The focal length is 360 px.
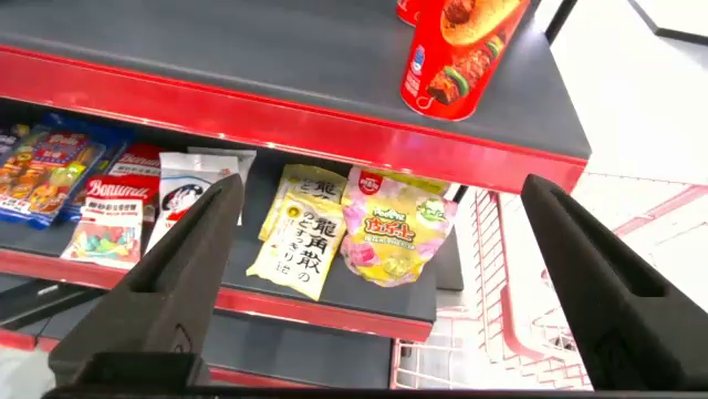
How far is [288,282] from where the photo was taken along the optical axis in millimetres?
613

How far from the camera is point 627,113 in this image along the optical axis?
2241 millimetres

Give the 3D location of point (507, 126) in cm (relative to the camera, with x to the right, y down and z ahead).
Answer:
(12.6, -5.9, 29.3)

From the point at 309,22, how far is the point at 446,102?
178 mm

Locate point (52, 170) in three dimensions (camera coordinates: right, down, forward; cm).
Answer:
(-55.0, -5.5, 66.5)

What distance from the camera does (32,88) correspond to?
0.287 metres

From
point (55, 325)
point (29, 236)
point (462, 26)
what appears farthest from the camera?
point (55, 325)

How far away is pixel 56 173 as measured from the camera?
2.173ft

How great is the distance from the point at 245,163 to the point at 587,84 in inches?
97.50

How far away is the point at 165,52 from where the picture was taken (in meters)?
0.293

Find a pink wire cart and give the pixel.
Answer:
(520, 299)

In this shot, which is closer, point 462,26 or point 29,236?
point 462,26

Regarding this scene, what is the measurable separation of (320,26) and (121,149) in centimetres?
57.9

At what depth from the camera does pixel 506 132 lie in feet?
0.946

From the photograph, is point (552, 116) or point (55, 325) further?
point (55, 325)

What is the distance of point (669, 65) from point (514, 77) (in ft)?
10.431

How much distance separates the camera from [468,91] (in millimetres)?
263

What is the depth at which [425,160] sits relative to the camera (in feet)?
0.974
